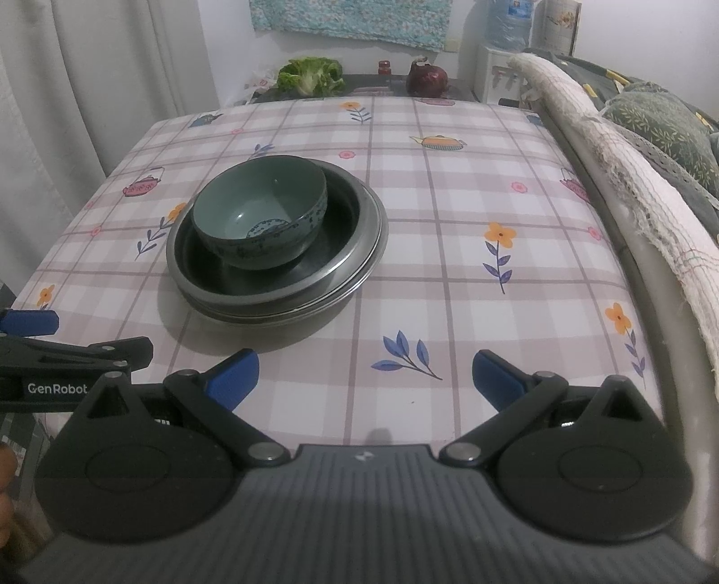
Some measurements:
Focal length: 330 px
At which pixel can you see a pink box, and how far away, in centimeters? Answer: I can't see the pink box here.
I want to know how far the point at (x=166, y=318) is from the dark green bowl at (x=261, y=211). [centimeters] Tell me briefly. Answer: Roughly 13.5 centimetres in a straight line.
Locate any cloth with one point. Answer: (x=629, y=180)
